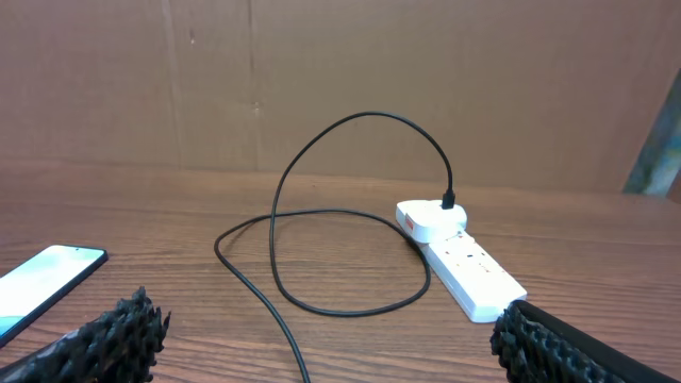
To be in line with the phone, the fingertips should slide 0.303 m left.
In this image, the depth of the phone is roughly 0.354 m.
